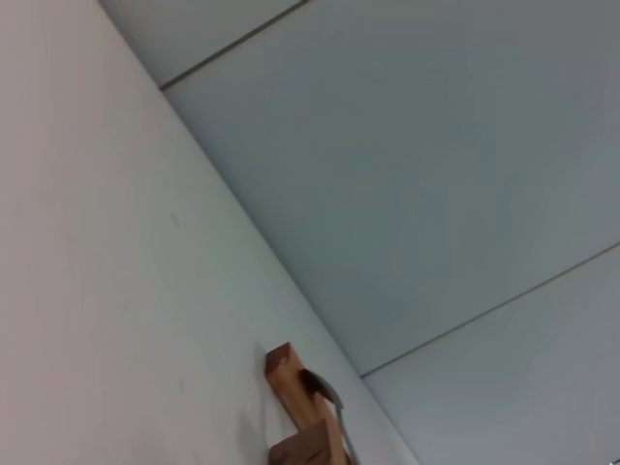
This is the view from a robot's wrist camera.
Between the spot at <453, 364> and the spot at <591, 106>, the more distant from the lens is the spot at <453, 364>.
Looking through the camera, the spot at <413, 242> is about 61.3 cm away.
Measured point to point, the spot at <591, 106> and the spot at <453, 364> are 32.9 cm apart.
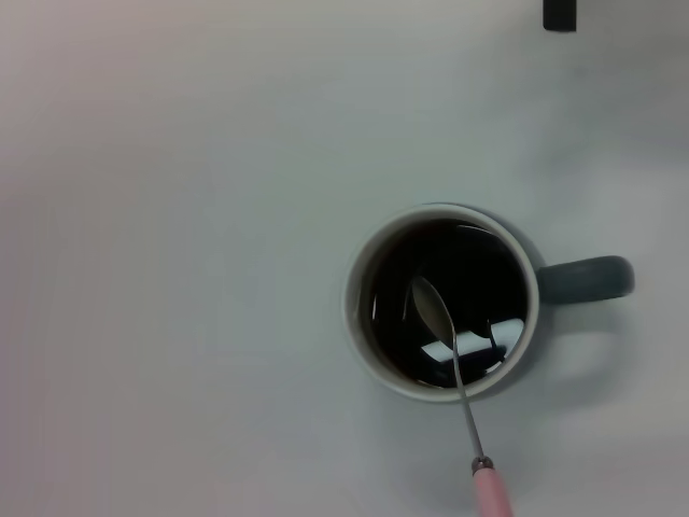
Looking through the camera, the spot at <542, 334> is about 33.1 cm away.
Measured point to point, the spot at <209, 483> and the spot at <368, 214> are 17.9 cm apart.
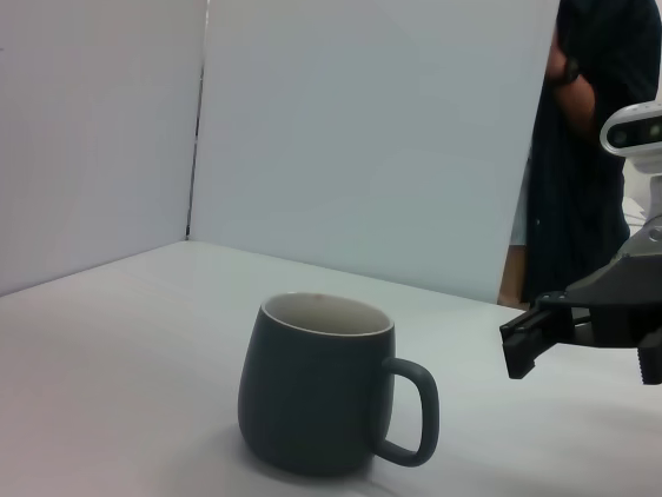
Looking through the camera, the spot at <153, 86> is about 81.2 cm away.
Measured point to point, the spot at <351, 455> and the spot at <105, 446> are 14.1 cm apart.
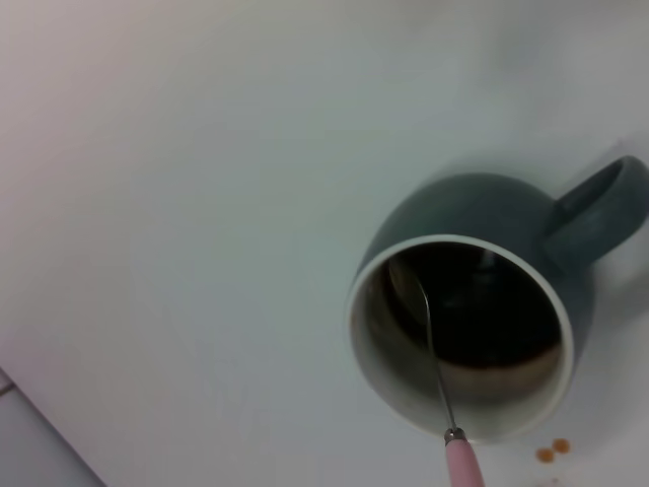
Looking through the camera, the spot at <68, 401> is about 42.5 cm away.
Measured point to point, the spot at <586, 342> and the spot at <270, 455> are 19.4 cm apart.
